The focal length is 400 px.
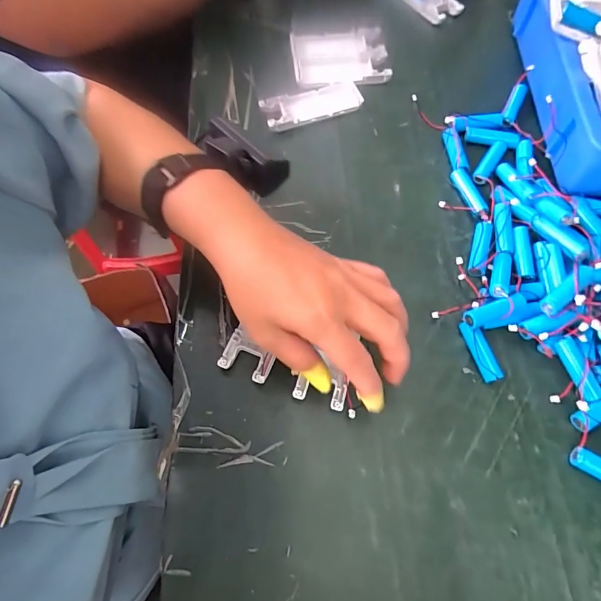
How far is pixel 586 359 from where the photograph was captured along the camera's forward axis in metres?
0.312

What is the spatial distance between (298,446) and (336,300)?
12.4 cm

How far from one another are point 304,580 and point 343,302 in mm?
187

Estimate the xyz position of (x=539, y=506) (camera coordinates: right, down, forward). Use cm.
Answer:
(16.9, 14.5, 28.5)

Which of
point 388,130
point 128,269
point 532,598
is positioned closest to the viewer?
point 532,598

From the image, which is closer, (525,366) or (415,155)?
(525,366)

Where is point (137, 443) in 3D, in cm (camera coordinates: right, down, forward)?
(-12.2, 10.7, 30.3)

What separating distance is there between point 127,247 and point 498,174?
1.071 m

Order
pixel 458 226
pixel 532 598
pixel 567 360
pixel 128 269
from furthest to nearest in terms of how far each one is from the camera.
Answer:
pixel 128 269
pixel 458 226
pixel 567 360
pixel 532 598

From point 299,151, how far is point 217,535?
0.348 metres

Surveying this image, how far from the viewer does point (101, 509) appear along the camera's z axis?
26.6 cm

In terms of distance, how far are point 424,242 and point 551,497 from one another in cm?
21.9

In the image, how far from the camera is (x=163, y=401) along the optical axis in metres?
0.429

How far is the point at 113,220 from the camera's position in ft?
4.000

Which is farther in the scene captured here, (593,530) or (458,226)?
(458,226)

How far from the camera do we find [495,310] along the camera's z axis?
1.048 feet

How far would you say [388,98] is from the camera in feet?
1.436

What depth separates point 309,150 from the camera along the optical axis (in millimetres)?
416

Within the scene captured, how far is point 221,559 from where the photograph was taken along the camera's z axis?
27.4 cm

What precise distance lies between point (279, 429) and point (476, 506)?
0.490 ft

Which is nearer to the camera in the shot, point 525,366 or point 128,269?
point 525,366

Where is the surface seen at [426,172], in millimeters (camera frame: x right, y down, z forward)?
(125, -127, 402)

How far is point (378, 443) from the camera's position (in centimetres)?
30.2
